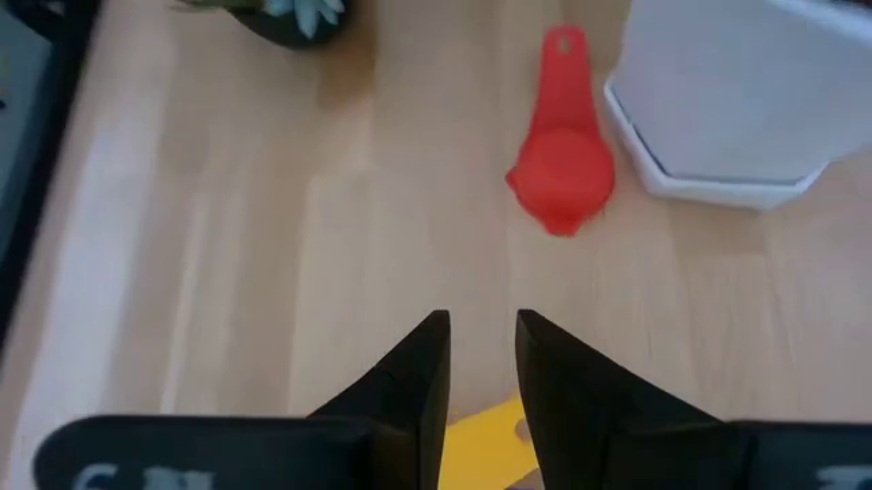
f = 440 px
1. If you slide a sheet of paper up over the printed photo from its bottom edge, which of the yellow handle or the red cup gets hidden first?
the yellow handle
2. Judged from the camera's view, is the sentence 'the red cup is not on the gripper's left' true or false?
true
